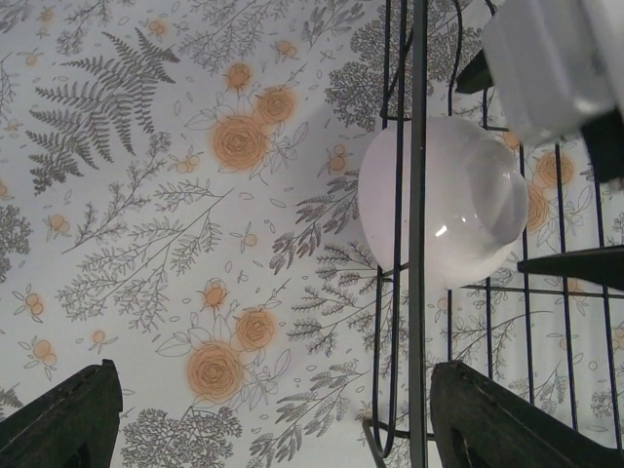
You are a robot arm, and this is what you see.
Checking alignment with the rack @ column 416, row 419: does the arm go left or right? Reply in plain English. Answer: To center on the rack, the arm must translate right.
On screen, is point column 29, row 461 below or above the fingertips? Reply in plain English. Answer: Point column 29, row 461 appears below the fingertips in the camera image.
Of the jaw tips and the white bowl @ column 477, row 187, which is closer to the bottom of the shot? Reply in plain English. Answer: The jaw tips are closer to the bottom edge than the white bowl @ column 477, row 187.
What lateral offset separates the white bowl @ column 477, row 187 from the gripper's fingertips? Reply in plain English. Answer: To be in line with the white bowl, the fingertips should slide 107 mm right.
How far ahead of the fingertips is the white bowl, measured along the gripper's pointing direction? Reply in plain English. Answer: The approach-axis offset between the TCP and the white bowl is 139 mm.
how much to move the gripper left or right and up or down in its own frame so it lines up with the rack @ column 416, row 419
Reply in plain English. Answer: The sideways and vertical offset from the gripper's axis to the rack @ column 416, row 419 is 53 mm right and 55 mm down.
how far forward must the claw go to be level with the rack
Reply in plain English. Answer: For the fingertips to be even with the rack, the arm must advance 39 mm.
